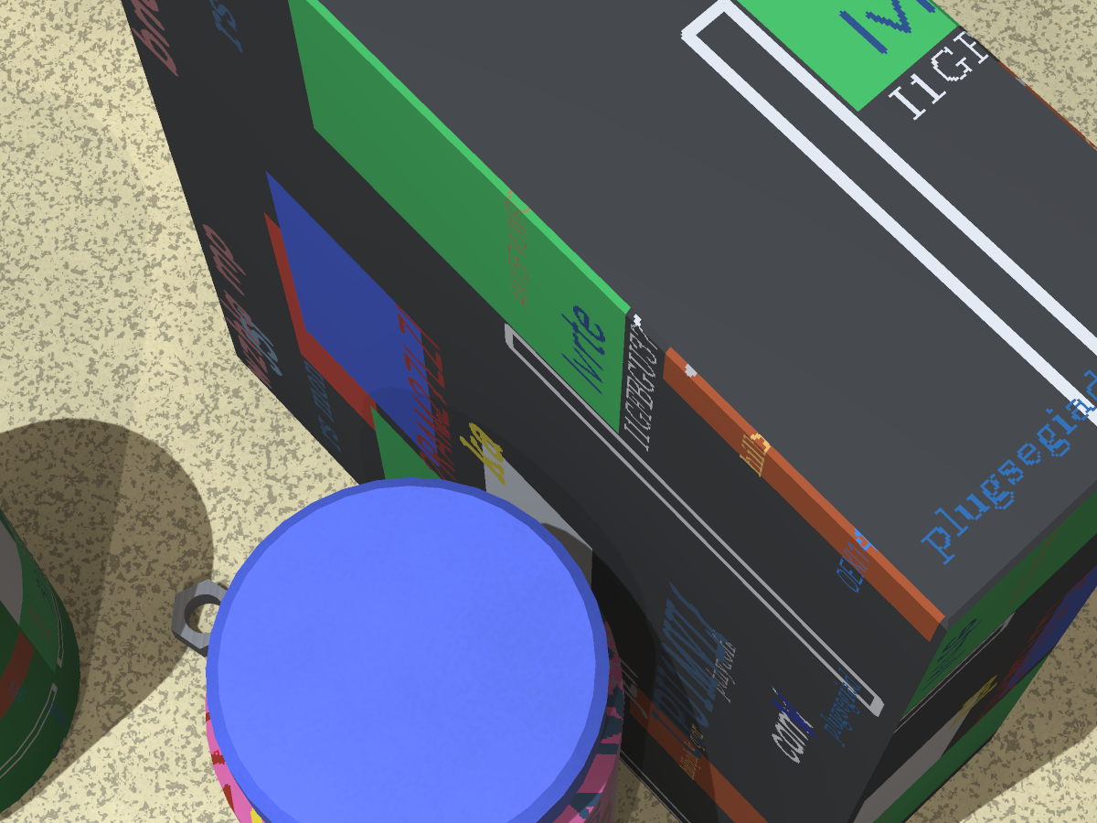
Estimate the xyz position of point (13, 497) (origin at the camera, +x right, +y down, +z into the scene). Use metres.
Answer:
(-0.112, 0.018, 0.522)

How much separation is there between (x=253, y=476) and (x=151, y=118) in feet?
0.29

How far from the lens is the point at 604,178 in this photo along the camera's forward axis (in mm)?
303

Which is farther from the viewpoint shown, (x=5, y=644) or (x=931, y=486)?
(x=5, y=644)

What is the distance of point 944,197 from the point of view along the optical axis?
0.30m

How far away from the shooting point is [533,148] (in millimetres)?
304

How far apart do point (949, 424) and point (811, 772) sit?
0.341 feet

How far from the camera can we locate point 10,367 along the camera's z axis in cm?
53.3

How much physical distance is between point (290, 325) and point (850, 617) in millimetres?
181

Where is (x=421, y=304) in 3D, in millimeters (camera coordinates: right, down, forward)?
(-19, -16, 372)

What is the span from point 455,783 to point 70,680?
0.17 metres

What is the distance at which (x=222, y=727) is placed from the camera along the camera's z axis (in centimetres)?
35.2

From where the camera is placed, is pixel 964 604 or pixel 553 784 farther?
pixel 553 784

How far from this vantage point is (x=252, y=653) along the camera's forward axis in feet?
1.17

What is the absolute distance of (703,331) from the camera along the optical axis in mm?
295

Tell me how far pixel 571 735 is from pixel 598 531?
4.2 centimetres

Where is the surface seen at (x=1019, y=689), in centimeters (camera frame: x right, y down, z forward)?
(8.5, 5.0, 45.0)

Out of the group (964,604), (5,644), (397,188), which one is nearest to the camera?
(964,604)

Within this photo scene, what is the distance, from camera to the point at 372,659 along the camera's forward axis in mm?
355

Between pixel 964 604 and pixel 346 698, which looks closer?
pixel 964 604

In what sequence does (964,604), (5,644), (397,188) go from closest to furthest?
(964,604)
(397,188)
(5,644)

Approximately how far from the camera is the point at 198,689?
19.97 inches
